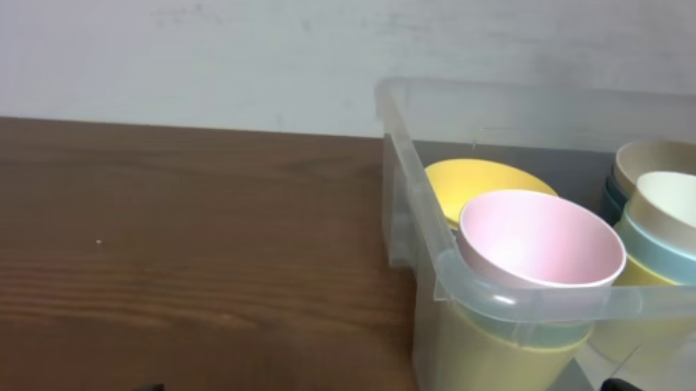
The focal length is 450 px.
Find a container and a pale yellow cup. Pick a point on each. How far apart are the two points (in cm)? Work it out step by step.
Container: at (553, 131), depth: about 41.9 cm
Pale yellow cup: at (496, 375), depth: about 21.5 cm
Offset across the image: about 20.5 cm
Depth offset = 41.9 - 21.5 = 20.4 cm
Total distance = sqrt(offset across the image^2 + depth offset^2) = sqrt(20.5^2 + 20.4^2) = 28.9 cm
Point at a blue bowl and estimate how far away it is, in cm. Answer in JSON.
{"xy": [691, 269], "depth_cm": 24.5}
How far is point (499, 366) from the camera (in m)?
0.210
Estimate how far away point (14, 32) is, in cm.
49.6
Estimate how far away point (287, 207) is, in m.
0.450
